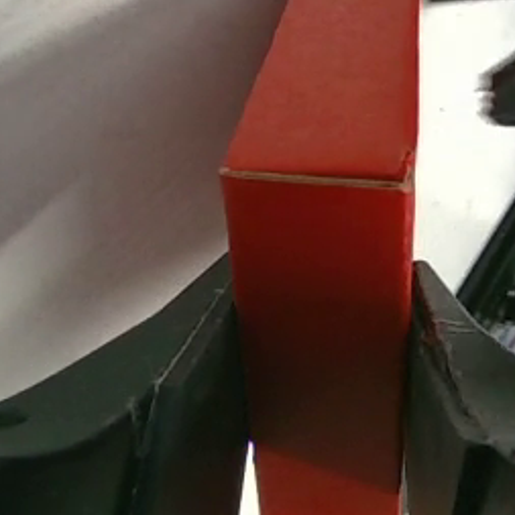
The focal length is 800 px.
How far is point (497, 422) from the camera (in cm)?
7.4
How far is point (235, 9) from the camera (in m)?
0.19
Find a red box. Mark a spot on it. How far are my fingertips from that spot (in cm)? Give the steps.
Where the fingertips would meet: pixel (327, 272), depth ≈ 14.9 cm
Red box: pixel (324, 145), depth ≈ 10.6 cm
Forward = object depth − fingertip depth = 10.6 − 14.9 = -4.3 cm
Right of the fingertips ≈ 0.1 cm
Down from the fingertips ≈ -2.2 cm
Distance = √(forward² + right² + down²) = √((-4.3)² + 0.1² + (-2.2)²) = 4.8 cm
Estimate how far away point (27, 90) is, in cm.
14.3
